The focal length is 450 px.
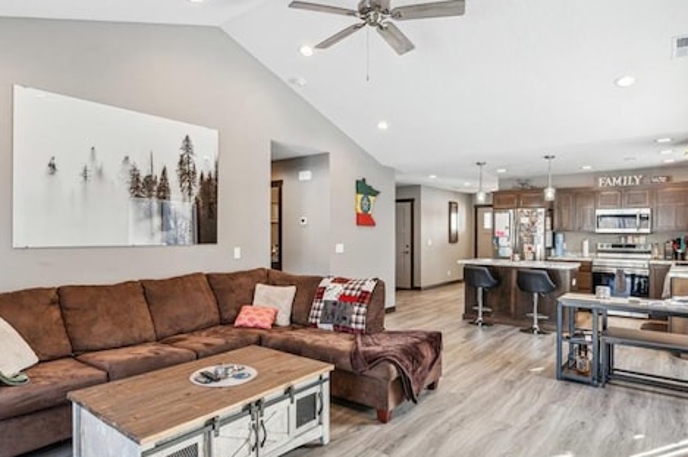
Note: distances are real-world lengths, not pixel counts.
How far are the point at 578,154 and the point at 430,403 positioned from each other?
4747 millimetres

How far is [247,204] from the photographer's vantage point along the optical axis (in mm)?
5033

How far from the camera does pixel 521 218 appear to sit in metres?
8.28

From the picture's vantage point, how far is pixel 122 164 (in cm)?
387

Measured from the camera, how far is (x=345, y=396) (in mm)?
3381

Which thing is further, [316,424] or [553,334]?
[553,334]

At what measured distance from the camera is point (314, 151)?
605 centimetres

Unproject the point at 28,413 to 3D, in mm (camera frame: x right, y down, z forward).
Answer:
(-1823, 1071, 2502)

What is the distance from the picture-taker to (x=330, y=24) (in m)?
4.17

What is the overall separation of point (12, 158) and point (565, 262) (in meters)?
7.19

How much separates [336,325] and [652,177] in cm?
666

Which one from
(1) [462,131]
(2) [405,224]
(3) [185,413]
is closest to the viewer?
(3) [185,413]

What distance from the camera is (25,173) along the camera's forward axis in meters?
3.28

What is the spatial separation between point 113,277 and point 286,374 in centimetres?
210

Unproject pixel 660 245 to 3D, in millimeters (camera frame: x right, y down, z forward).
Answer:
(5252, 280, 7837)

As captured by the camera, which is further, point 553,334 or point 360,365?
point 553,334

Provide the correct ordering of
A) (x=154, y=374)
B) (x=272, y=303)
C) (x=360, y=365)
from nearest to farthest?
(x=154, y=374) < (x=360, y=365) < (x=272, y=303)

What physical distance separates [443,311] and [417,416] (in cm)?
449

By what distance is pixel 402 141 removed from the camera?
634cm

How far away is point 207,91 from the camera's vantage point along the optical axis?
4.58 metres

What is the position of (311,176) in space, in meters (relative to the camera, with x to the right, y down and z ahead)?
(-0.47, -0.74, 6.35)

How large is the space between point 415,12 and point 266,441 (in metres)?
2.76

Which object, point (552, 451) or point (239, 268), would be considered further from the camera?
point (239, 268)
